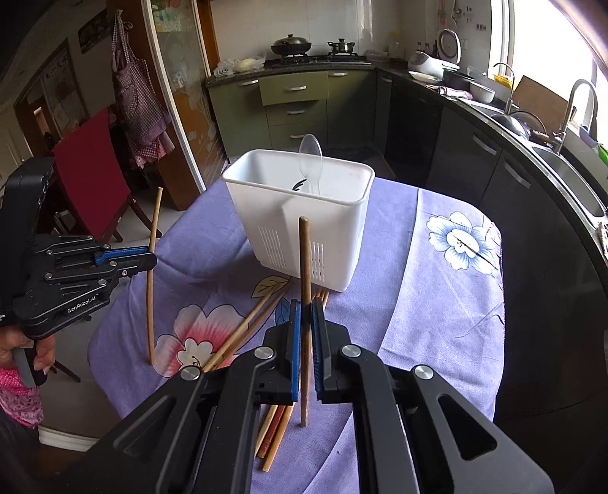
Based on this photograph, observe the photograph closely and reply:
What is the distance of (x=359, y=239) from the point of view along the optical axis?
24.3 centimetres

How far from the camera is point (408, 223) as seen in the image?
371 mm

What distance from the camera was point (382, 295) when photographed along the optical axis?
29.6 centimetres

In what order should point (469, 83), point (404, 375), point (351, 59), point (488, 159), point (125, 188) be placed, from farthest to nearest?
1. point (351, 59)
2. point (125, 188)
3. point (469, 83)
4. point (488, 159)
5. point (404, 375)

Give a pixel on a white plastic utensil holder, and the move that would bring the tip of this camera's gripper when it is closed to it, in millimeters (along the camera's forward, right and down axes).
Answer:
[269,212], offset (102, -34, -75)

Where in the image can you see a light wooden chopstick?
(150,273)

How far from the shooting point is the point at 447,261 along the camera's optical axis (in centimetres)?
31.7

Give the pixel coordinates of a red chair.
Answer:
(91, 167)

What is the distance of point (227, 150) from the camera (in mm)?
1824

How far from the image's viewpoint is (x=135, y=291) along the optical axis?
0.331 m

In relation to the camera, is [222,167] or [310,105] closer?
[310,105]

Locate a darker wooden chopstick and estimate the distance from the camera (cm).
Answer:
[304, 266], 13.2 cm

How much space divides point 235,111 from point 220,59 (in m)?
0.706

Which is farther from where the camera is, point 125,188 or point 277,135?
point 277,135

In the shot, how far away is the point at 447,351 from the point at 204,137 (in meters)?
1.736

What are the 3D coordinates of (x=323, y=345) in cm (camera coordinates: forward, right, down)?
(8.2, 0.8, 3.5)

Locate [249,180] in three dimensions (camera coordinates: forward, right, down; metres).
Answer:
(0.262, -0.062, -0.082)

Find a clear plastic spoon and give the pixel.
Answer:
[310,155]

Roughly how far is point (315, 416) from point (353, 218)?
212 millimetres

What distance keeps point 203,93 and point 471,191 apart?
180.3 cm

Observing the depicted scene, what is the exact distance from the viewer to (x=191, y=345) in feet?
0.890

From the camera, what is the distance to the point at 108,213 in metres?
0.964
